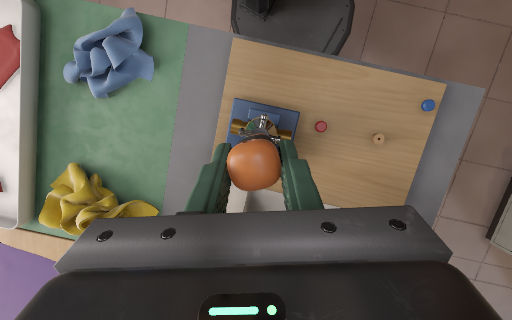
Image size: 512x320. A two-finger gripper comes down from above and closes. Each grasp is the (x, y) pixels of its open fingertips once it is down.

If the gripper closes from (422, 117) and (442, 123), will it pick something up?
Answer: No

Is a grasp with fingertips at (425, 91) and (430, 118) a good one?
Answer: Yes

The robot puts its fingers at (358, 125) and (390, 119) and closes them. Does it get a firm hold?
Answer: No

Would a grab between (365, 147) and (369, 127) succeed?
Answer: No

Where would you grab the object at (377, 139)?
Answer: [[372, 149], [378, 128]]

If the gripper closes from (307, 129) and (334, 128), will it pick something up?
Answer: Yes

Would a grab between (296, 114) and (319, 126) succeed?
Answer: No

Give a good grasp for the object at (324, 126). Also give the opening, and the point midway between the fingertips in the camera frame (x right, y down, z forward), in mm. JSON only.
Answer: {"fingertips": [[315, 116], [326, 135]], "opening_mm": 47, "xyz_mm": [136, -71, 473]}

